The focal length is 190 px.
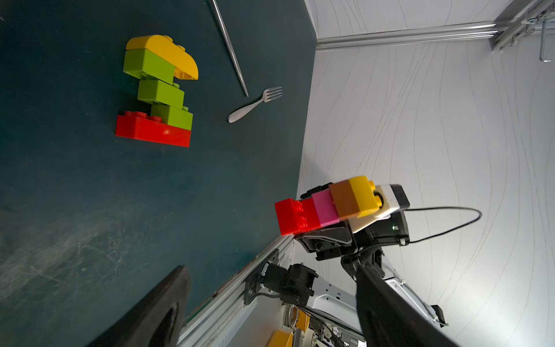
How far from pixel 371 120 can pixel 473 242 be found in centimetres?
48.8

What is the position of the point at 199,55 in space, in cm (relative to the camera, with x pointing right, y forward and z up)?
(-10.4, 27.0, 14.5)

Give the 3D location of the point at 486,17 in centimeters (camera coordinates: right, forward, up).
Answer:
(63.8, 58.3, 42.1)

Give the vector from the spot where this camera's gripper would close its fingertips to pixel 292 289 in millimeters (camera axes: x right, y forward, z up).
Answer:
(47, 415, -250)

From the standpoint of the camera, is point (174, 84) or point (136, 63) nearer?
point (136, 63)

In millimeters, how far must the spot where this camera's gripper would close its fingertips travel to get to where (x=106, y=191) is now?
193

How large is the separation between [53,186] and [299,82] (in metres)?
0.627

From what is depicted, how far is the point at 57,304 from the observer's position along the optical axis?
0.556ft

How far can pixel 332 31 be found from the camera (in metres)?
0.736

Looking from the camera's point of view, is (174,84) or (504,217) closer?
(174,84)

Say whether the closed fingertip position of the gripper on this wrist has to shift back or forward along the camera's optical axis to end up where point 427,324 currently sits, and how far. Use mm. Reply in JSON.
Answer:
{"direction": "back", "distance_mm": 31}

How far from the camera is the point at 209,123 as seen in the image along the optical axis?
0.305m

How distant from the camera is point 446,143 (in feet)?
2.135

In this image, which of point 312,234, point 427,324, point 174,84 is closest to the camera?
point 427,324

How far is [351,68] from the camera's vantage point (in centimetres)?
77.3

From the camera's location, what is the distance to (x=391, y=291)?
7.8cm

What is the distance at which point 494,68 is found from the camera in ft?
2.010

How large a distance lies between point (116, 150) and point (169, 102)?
0.226ft

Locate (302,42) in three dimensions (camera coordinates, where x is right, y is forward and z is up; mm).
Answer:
(91, 630, 378)

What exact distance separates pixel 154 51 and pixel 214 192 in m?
0.211

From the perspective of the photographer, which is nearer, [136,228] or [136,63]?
[136,63]

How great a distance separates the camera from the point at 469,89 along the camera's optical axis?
2.079 feet

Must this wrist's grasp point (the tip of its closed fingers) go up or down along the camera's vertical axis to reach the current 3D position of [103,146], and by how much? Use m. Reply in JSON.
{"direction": "up", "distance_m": 0.069}

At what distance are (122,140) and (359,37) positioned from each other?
32.84 inches

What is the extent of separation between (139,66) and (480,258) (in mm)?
955

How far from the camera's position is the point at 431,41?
26.60 inches

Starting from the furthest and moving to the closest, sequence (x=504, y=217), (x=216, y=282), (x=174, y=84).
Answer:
1. (x=504, y=217)
2. (x=216, y=282)
3. (x=174, y=84)
